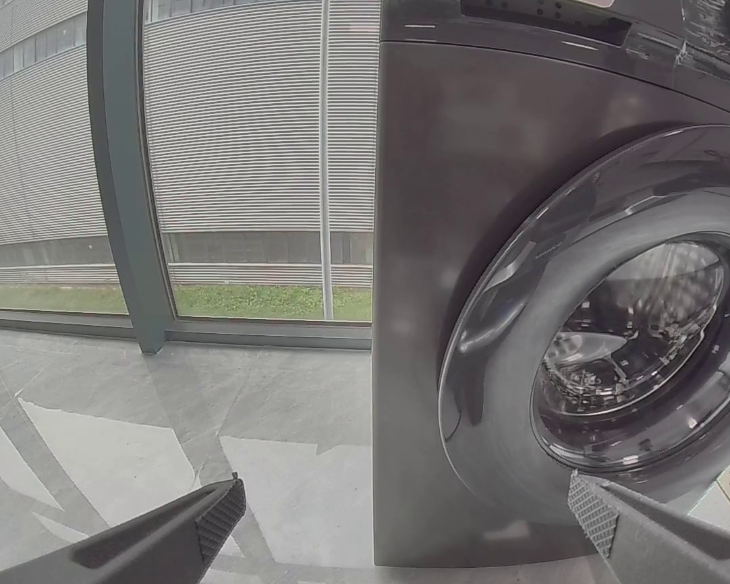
Query: Point (503, 254) and point (196, 469): which is further from the camera? Answer in JSON.
Result: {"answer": "point (196, 469)"}
Query: Find the distance between point (343, 9) and point (221, 454). Report lengths in centimeters. Answer in JSON.
Result: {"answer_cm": 113.5}
Query: Check whether point (207, 220) lies at a greater depth than point (343, 9). Answer in JSON.
Result: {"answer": true}
Query: Checking: how far is point (221, 454) from my camera right now, in centimeters? Answer in JSON.
Result: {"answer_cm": 74.1}
Query: From where the camera stands, is point (409, 397) or point (220, 257) closer? Answer in JSON.
Result: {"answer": "point (409, 397)"}
